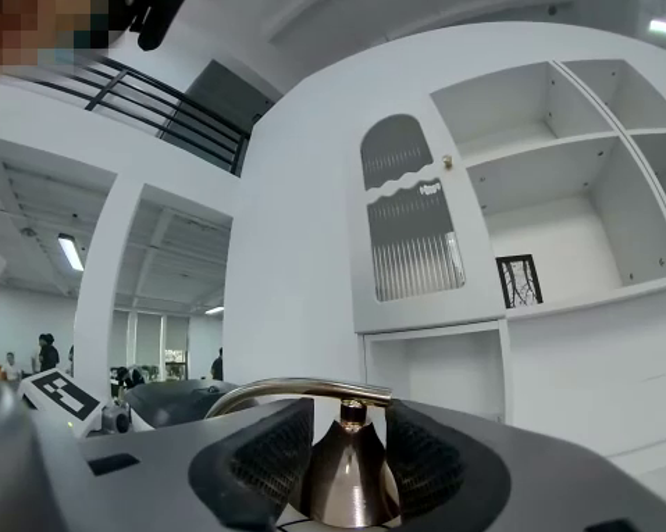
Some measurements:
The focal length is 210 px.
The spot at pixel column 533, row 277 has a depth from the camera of four hundred twelve millimetres.
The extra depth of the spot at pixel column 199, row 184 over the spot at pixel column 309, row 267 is six hundred fifteen millimetres.
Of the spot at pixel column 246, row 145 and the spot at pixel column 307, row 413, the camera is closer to the spot at pixel column 307, row 413.
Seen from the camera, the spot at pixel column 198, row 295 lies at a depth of four thousand one hundred seventy-three millimetres.
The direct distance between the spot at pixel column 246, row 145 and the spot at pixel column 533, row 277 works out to two thousand eight hundred twenty-eight millimetres.
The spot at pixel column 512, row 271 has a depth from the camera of four hundred forty-three millimetres.
